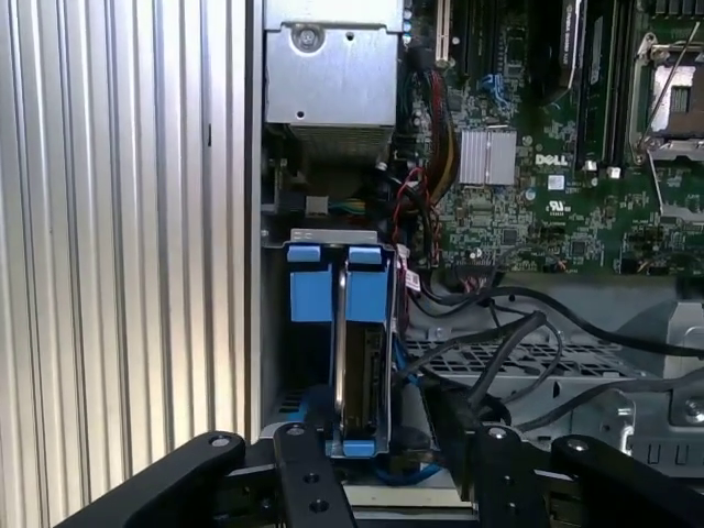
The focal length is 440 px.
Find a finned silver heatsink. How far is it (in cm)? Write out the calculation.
Location: (487, 158)
Edge pixels: (487, 184), (488, 129)
Apparent span = sqrt((488 - 487)^2 + (184 - 129)^2) = 55 px
Actual span: about 4.3 cm
Depth = focal length * actual span / apparent span = 440 * 4.3 / 55 = 34.4 cm
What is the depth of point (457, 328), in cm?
38.0
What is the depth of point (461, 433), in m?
0.12
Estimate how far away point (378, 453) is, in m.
0.23
